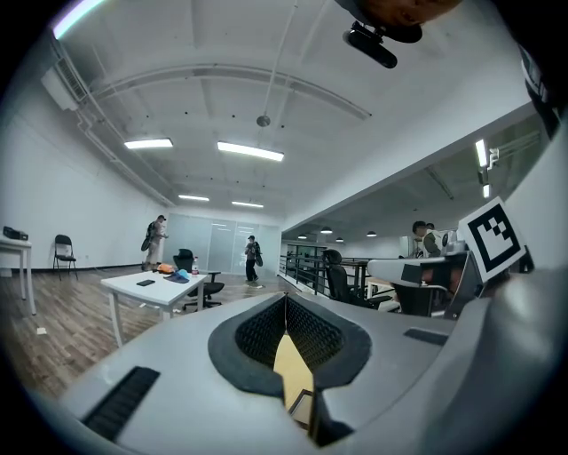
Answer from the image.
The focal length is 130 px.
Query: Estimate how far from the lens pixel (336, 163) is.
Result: 274 centimetres
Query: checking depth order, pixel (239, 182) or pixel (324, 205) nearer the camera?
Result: pixel (324, 205)
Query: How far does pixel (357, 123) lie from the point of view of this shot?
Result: 202 centimetres
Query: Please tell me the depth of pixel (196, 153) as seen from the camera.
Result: 324 centimetres
